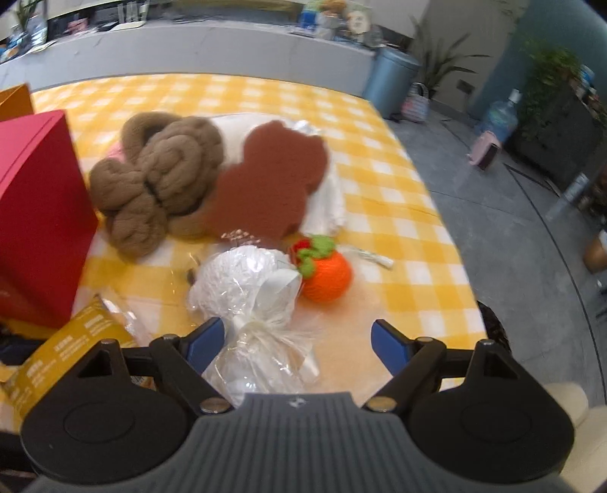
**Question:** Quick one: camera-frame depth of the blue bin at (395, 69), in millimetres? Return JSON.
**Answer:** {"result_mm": 1217}

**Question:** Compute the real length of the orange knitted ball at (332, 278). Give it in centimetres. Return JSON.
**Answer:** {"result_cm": 3.9}

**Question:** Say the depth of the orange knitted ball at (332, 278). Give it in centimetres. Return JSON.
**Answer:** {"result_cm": 20.0}

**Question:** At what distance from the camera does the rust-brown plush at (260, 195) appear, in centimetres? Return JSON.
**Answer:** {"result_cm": 21.6}

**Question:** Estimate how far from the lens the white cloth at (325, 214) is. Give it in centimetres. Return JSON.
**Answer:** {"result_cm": 25.3}

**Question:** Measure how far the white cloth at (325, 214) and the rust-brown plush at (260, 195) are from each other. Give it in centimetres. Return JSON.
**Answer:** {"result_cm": 6.6}

